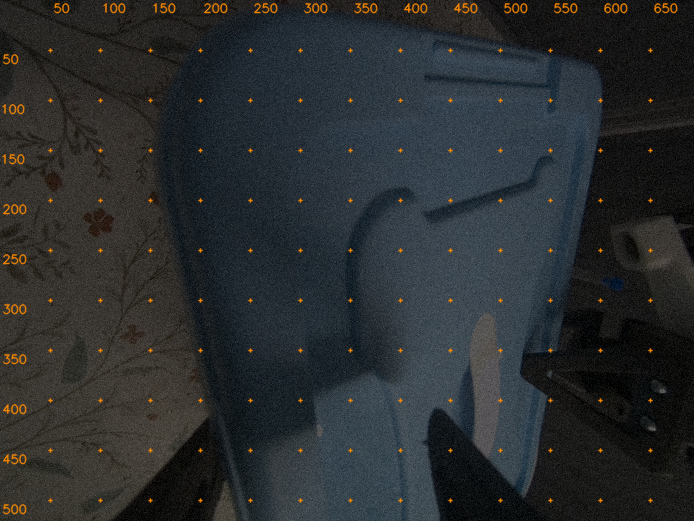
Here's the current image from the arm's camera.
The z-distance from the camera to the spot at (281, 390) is 7.8cm.
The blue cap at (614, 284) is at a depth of 43.4cm.
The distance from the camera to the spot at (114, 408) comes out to 20.8cm.
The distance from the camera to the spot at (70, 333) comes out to 18.5cm.
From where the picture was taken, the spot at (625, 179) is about 68.7cm away.
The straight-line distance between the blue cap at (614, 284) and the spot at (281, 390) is 52.6cm.
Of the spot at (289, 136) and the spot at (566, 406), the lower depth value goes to the spot at (289, 136).
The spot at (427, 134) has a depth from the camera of 9.9cm.
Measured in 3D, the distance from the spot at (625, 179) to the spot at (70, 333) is 96.5cm.
